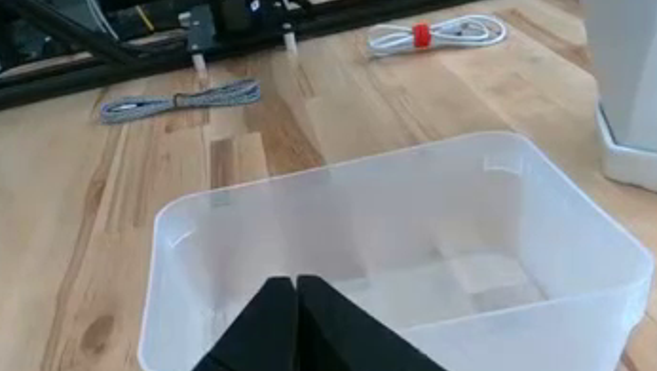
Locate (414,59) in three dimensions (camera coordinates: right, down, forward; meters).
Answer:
(0.082, -0.123, 0.627)

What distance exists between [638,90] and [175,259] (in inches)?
10.36

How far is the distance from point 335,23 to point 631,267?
548 millimetres

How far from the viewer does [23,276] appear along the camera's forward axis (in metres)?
0.396

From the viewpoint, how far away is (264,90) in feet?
2.042

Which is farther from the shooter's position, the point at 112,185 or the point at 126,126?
the point at 126,126

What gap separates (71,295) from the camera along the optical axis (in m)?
0.372

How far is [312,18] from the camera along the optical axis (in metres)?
0.763

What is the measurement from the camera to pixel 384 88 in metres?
0.578

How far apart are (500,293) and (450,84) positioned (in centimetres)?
27.6

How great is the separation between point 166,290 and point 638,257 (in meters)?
0.199

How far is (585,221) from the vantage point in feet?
0.937

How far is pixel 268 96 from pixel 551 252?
0.354 metres

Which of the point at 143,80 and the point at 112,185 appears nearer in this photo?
the point at 112,185

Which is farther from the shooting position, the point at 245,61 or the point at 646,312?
the point at 245,61

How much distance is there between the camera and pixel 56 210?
18.59 inches

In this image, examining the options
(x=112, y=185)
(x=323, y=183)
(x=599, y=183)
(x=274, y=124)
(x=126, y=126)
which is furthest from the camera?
(x=126, y=126)

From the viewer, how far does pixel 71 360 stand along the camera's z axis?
32.1cm

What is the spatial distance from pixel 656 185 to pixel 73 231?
0.382 m

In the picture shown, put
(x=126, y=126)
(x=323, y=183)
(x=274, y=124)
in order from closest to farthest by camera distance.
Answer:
(x=323, y=183)
(x=274, y=124)
(x=126, y=126)

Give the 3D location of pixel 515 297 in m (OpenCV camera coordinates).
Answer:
(0.092, 0.057, 0.326)

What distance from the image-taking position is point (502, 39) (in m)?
0.638

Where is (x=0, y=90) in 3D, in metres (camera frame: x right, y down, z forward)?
(-0.407, -0.119, 0.717)
